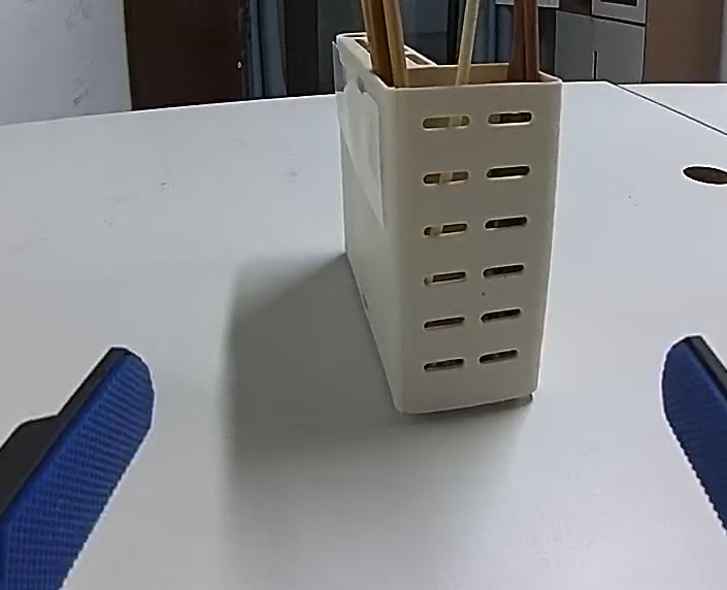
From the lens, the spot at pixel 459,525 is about 25.3 cm away.
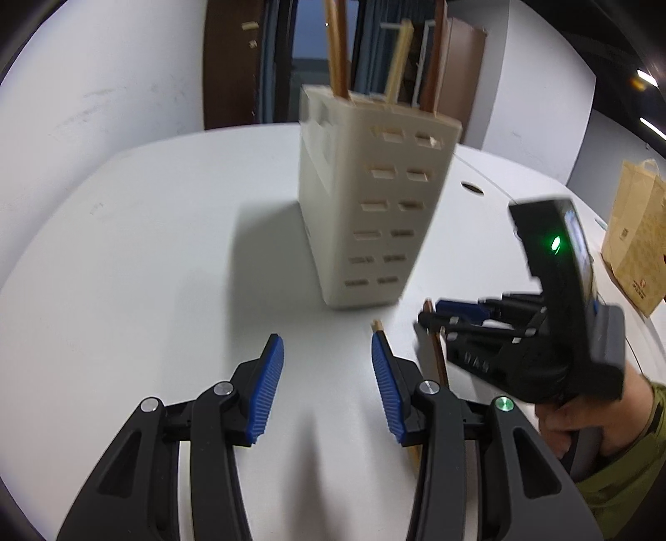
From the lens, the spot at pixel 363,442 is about 14.4 cm away.
